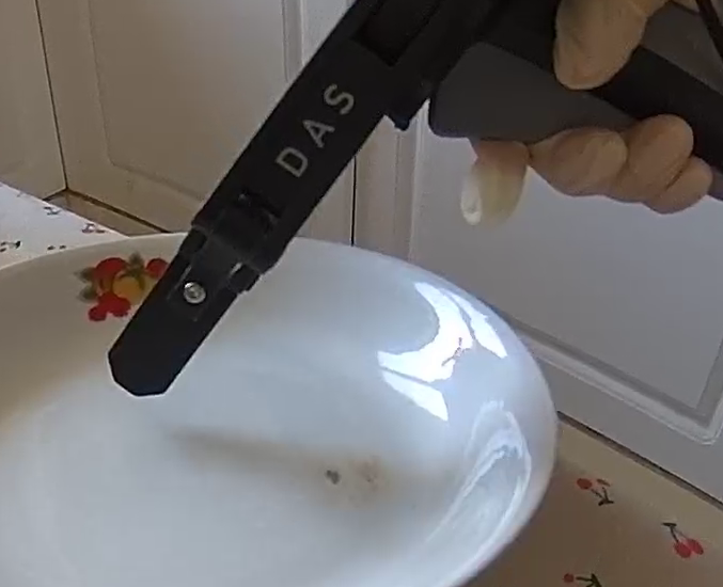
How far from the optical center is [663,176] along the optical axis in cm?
20.5

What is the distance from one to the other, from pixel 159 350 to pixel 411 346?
0.217 feet

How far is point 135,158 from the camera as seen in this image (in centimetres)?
124.7

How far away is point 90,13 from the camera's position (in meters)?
1.143

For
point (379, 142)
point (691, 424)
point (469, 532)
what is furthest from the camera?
point (379, 142)

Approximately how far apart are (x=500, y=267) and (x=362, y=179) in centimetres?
20.3

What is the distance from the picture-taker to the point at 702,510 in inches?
34.20

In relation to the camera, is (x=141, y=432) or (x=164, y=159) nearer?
(x=141, y=432)

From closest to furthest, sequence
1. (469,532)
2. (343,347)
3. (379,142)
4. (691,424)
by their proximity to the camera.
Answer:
1. (469,532)
2. (343,347)
3. (691,424)
4. (379,142)

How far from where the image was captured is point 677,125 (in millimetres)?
198

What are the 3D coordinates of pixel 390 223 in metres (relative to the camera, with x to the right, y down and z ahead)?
(0.038, -0.088, 1.002)

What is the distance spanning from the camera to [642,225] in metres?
0.797

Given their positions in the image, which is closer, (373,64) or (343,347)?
(373,64)

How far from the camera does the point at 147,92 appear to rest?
115.4 cm

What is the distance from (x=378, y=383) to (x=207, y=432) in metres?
0.045

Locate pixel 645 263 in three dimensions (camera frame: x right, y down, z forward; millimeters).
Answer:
(303, -42, 811)

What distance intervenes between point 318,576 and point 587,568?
0.367 ft

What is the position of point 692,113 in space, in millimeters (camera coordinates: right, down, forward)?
(90, -50, 198)

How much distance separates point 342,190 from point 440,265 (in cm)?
15.8

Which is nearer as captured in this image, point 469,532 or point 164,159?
point 469,532

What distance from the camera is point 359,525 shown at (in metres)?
0.166

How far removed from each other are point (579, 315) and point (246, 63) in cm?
51.8

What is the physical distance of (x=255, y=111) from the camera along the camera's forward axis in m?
1.038
